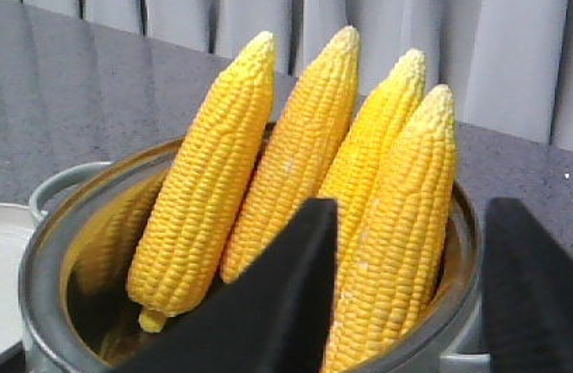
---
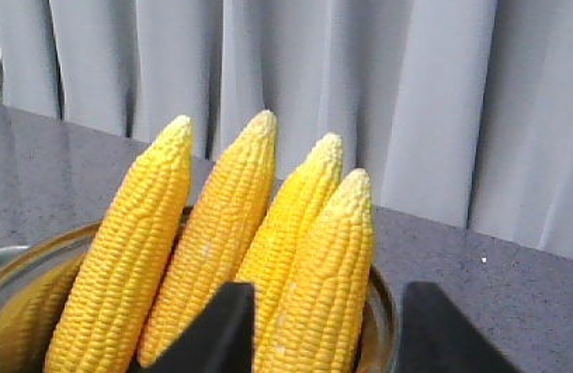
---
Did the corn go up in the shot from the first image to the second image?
no

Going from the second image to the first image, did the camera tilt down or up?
down

